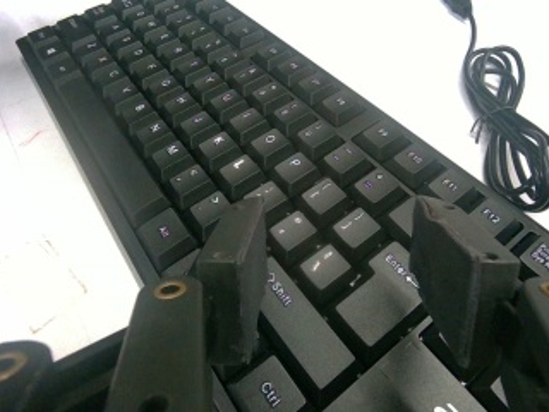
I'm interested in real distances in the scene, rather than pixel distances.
How far is point (x=488, y=117) away from point (x=350, y=318)?
Answer:
About 13.2 cm apart.
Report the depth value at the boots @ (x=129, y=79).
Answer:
I can't tell, because I don't see any boots.
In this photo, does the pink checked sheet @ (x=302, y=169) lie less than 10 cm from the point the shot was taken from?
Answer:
I'd need a view that shows the pink checked sheet, and this one doesn't.
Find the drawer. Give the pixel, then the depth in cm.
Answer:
I'd need a view that shows the drawer, and this one doesn't.
Can you see a keyboard?
Answer:
yes
